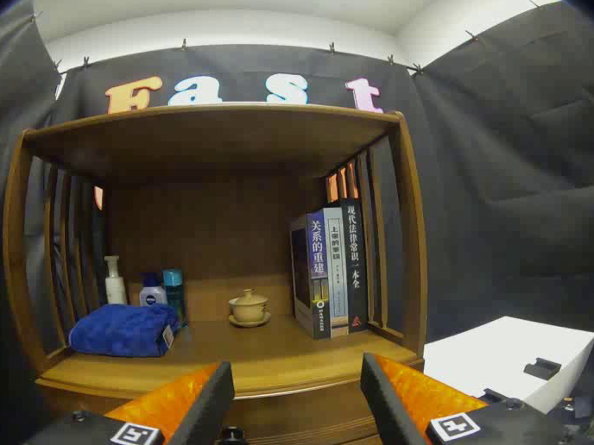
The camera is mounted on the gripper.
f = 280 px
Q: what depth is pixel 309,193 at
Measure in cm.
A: 75.0 centimetres
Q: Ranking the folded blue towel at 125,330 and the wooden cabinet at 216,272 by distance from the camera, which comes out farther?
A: The wooden cabinet
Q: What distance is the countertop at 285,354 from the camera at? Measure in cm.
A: 40.4 centimetres
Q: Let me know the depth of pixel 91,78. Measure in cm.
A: 87.4 centimetres
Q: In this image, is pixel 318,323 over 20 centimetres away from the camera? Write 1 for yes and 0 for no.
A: 1
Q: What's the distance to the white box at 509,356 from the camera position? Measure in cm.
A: 47.1 centimetres
